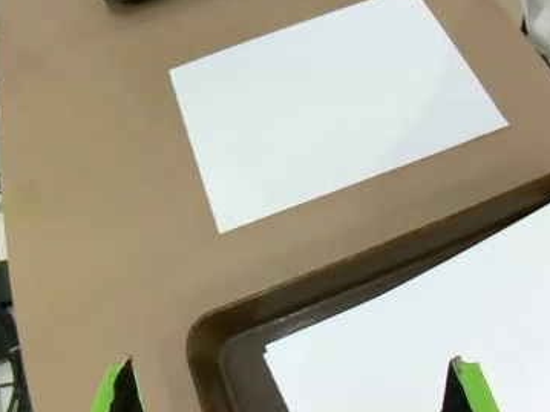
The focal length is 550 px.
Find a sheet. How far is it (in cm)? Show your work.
Pixel: (297, 114)
Edges: (195, 151), (460, 53)
Size in the image = √((460 − 195)² + (151 − 53)²) = 283 px
Actual size ≈ 29.4 cm
Distance = focal length × actual size ÷ size in the image = 550 × 29.4 ÷ 283 = 57.1 cm
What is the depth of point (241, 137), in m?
0.540
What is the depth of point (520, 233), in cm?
45.5
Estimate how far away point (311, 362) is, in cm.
43.3
